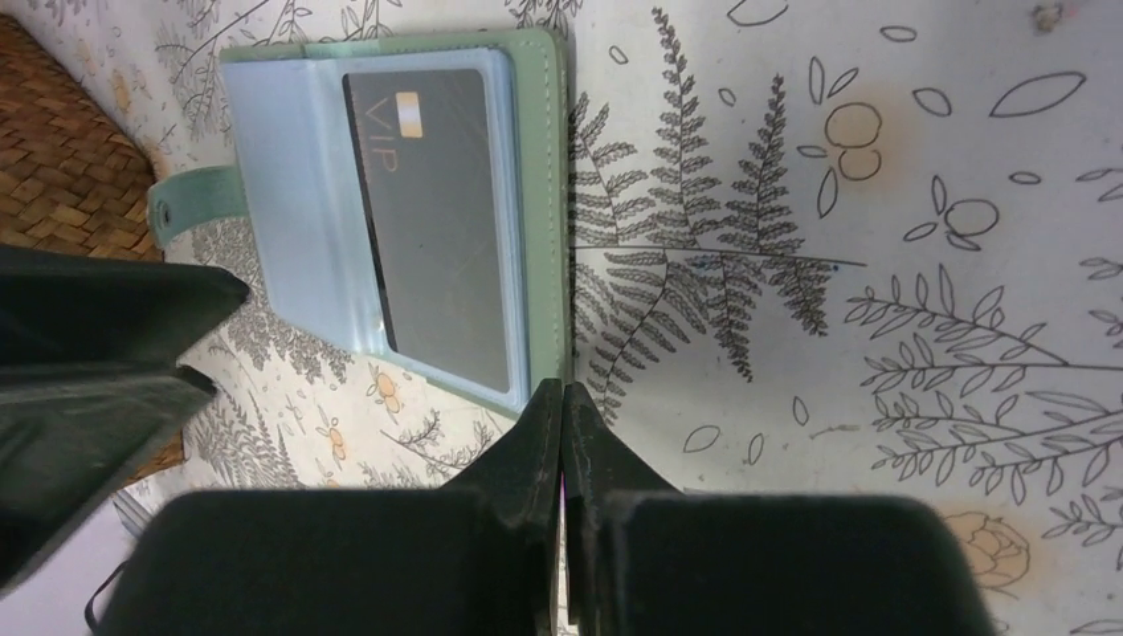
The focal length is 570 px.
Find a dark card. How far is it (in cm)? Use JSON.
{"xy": [415, 109], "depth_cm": 14.4}
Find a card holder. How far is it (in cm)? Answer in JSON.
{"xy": [204, 195], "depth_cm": 21.6}
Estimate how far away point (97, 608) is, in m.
0.700
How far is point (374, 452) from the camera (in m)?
0.241
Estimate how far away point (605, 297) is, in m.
0.142
